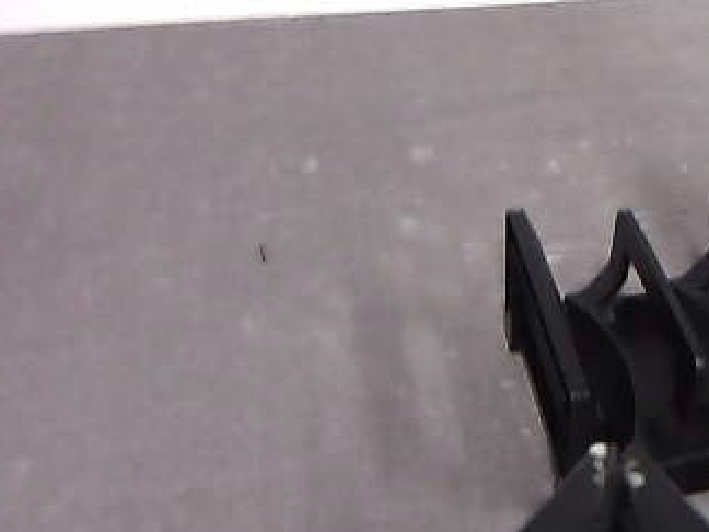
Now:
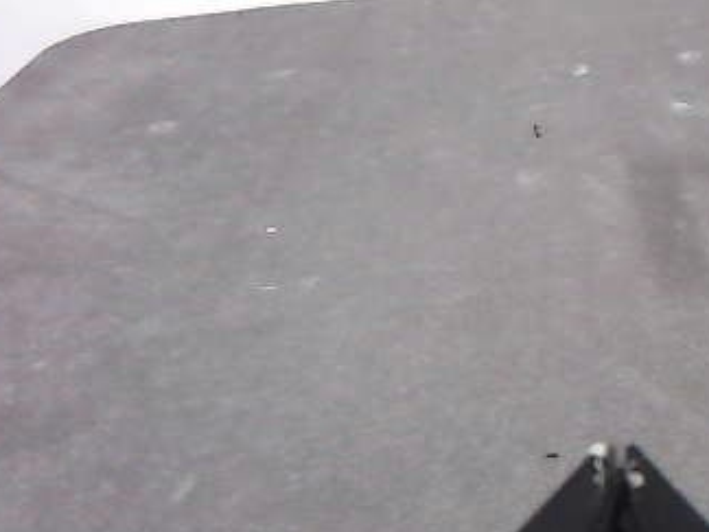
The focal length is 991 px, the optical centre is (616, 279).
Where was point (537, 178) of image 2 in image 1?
[262, 322]
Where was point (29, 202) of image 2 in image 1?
out of view
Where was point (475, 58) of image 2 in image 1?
[199, 138]
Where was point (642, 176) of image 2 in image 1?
[367, 322]
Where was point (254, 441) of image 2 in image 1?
out of view
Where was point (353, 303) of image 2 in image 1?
[70, 496]
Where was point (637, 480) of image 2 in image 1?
on the gripper
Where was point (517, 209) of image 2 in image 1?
[241, 365]
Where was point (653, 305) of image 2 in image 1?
[370, 495]
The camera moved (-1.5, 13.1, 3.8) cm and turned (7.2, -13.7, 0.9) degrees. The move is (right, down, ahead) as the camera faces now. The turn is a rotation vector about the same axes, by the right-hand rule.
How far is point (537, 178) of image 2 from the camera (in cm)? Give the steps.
Match in image 1: (262, 322)
Lens distortion: small
Without the rotation = (262, 322) rotated by (-7.2, 13.7, -0.9) degrees = (512, 447)
Shift in y = 447 - 178 = 269 px
Pixels from centre = 447 - 279 = 168 px
Depth = (focal length * move down - pixels from centre * move ahead) / shift = (991 * 13.1 - 168 * 3.8) / 269 = (12982.1 - 638.4) / 269 = 12343.7 / 269 = 45.9 cm
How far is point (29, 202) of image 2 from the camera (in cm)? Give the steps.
Match in image 1: out of view, so can't triangulate
Depth by eye: about 48.3 cm
